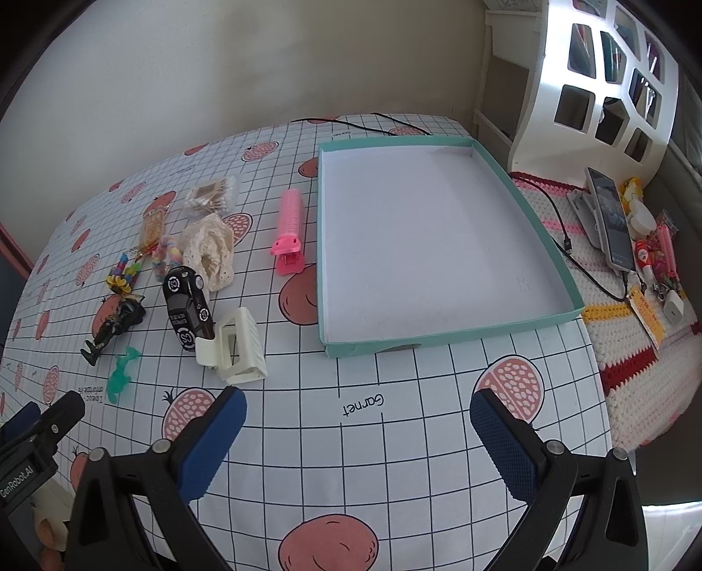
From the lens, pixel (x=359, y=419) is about 0.181 meters away.
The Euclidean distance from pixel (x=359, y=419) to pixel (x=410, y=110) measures 0.637 meters.
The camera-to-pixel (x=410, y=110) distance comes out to 0.495 meters.
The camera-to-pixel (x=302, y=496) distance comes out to 0.154 meters.
